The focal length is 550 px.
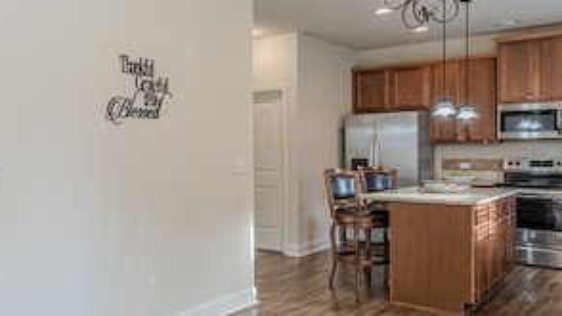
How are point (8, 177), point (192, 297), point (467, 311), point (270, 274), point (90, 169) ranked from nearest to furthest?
point (8, 177), point (90, 169), point (192, 297), point (467, 311), point (270, 274)

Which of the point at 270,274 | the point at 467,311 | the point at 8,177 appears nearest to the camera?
the point at 8,177

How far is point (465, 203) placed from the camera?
15.8 ft

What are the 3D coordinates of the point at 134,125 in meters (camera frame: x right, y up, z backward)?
(-1.00, 0.22, -3.66)

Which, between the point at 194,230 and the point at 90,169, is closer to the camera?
the point at 90,169

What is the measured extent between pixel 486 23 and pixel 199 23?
165 inches

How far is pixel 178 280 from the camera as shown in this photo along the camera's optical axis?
4.07 meters

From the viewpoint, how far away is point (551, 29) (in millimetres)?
7318

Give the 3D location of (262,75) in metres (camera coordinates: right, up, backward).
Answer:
(-0.28, 1.06, -7.28)

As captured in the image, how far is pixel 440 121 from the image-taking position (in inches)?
311

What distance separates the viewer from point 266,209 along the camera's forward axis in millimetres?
7296

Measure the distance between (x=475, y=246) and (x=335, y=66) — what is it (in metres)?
3.81

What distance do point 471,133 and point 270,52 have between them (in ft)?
8.99

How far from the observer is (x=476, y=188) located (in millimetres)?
6575

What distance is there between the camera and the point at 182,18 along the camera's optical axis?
4.12 metres

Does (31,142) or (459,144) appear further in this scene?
(459,144)

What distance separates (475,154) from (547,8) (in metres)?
2.10

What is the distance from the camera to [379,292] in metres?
5.44

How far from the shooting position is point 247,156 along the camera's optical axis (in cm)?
485

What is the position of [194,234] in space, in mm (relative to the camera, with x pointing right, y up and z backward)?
(-683, -592, -4223)

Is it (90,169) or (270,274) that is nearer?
(90,169)

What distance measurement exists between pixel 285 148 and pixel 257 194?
2.40 ft

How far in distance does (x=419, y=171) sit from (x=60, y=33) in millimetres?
5395
